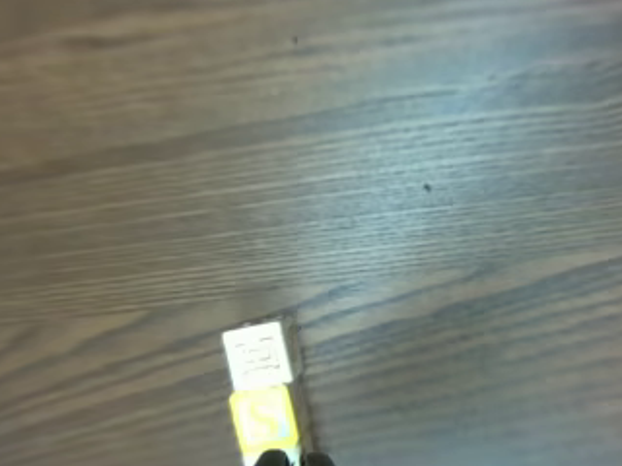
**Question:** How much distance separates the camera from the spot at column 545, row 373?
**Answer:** 31.0 cm

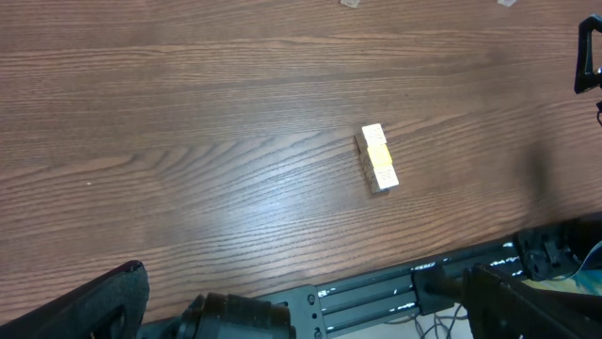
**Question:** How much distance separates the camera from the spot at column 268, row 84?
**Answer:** 45.2 cm

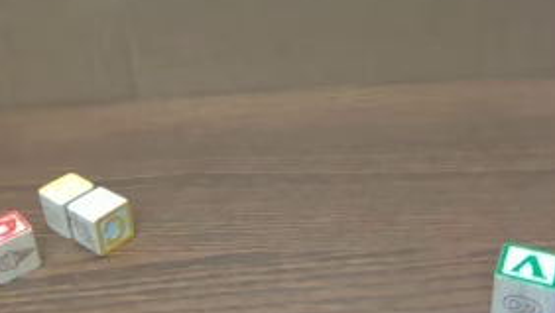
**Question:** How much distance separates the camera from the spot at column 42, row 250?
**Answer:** 42.6 cm

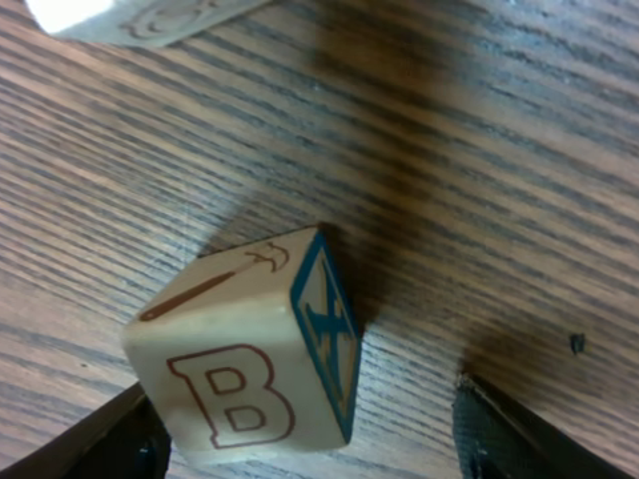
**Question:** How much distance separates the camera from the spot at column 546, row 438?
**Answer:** 6.5 cm

